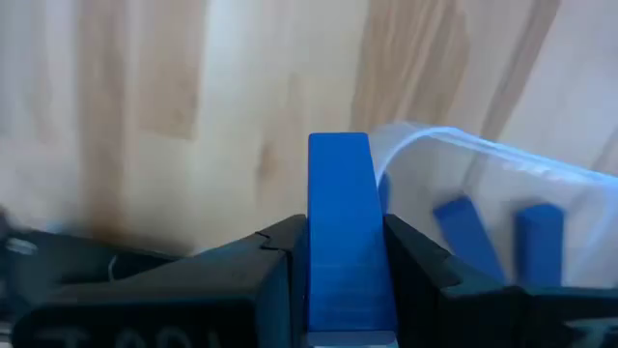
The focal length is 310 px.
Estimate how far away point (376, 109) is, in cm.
19.3
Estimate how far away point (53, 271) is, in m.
0.20
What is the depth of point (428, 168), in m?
0.20
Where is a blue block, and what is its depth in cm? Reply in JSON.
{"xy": [351, 288], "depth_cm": 8.1}
